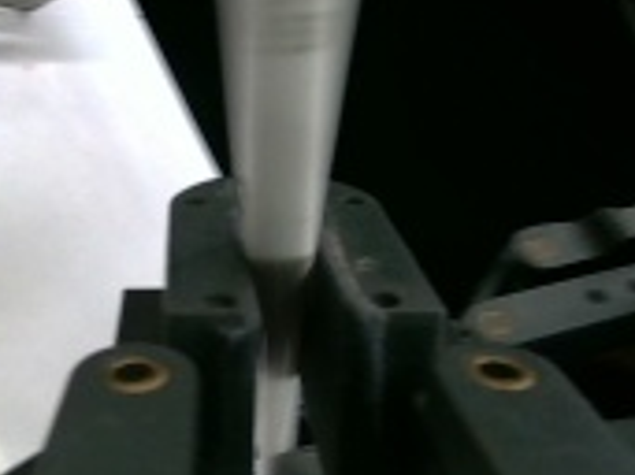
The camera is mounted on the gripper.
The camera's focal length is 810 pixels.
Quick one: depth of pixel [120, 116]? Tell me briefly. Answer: Its depth is about 0.377 meters.
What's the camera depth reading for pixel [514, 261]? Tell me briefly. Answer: Approximately 0.169 meters.
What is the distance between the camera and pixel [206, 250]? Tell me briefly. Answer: 0.091 meters, roughly.
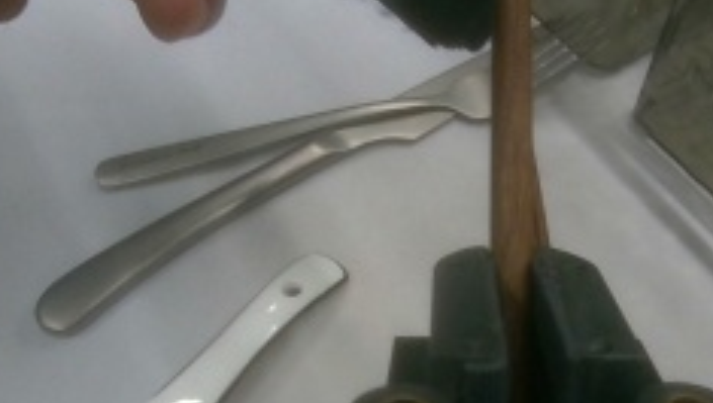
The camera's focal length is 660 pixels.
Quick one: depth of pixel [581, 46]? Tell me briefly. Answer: Its depth is about 0.267 meters.
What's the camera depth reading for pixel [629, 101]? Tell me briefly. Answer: Approximately 0.257 meters.
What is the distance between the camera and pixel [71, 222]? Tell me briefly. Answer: 0.243 meters, roughly.
